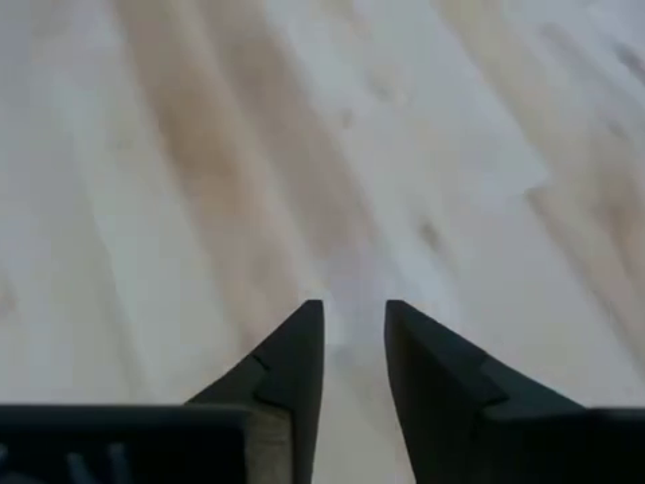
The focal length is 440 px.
What's the z-distance of the spot at pixel (340, 85) from the camera? Give it in centimeters. Answer in a sentence. Answer: Along the camera's viewing axis, the spot at pixel (340, 85) is 23.6 cm out.
Estimate the distance from the camera to the spot at pixel (355, 32). Give it in centimeters. Answer in a sentence. Answer: The spot at pixel (355, 32) has a depth from the camera of 24.8 cm.
How far off is the spot at pixel (286, 190) from whoever took this picture? Give it in centimeters. Answer in a sentence. Answer: In this image, the depth of the spot at pixel (286, 190) is roughly 21.5 cm.
The spot at pixel (606, 19) vs the spot at pixel (367, 424), which is nearer the lens? Answer in a sentence. Answer: Depth-wise, of the spot at pixel (606, 19) and the spot at pixel (367, 424), the nearer is the spot at pixel (367, 424).
What's the camera depth reading for the spot at pixel (484, 203)? Give it in centimeters. Answer in a sentence. Answer: From the viewpoint of this photo, the spot at pixel (484, 203) is 21.3 cm away.
Depth reading at the spot at pixel (328, 334)? Give it in centimeters. Answer in a sentence. Answer: From the viewpoint of this photo, the spot at pixel (328, 334) is 19.3 cm away.
